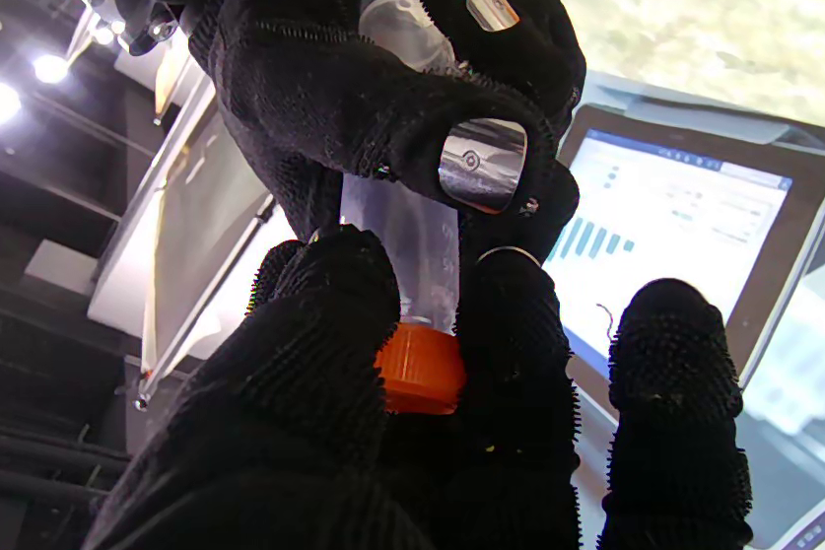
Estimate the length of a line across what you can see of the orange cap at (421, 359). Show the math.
Actual size ≈ 2.0 cm
Edge pixels: (419, 413), (423, 327)
Size in the image = √((423 − 419)² + (413 − 327)²) = 86 px
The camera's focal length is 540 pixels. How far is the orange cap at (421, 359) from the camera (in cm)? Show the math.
Distance from the camera = focal length × actual size / size in the image = 540 × 2.0 / 86 = 12.6 cm
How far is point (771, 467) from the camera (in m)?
0.515
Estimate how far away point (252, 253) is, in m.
1.429
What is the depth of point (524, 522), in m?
0.109
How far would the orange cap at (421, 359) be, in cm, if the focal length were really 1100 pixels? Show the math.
Distance from the camera = focal length × actual size / size in the image = 1100 × 2.0 / 86 = 25.6 cm
